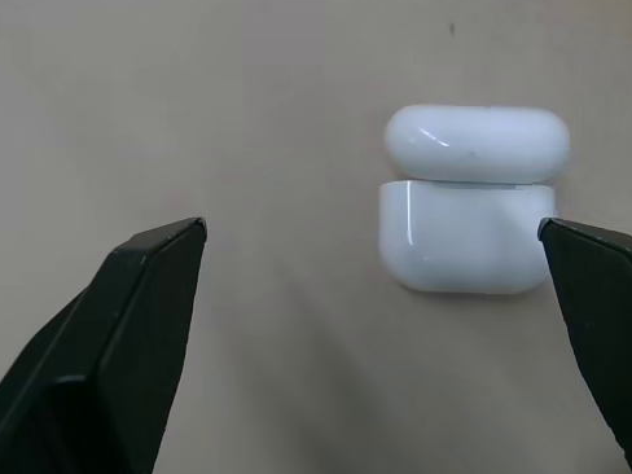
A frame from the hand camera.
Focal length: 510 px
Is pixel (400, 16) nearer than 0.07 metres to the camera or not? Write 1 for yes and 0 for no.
0
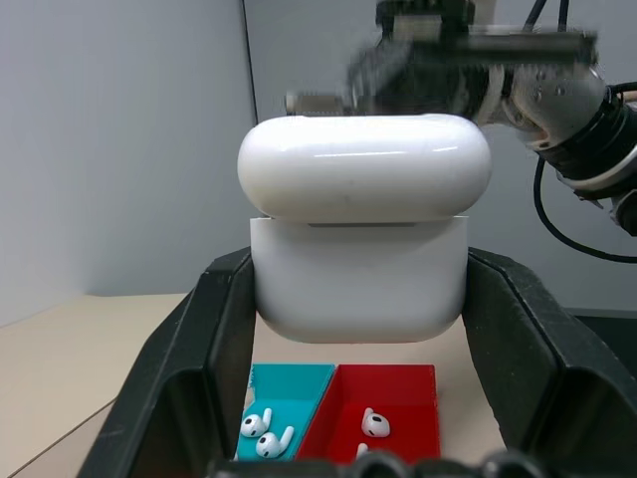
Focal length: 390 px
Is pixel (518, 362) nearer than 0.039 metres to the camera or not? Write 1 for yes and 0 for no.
0
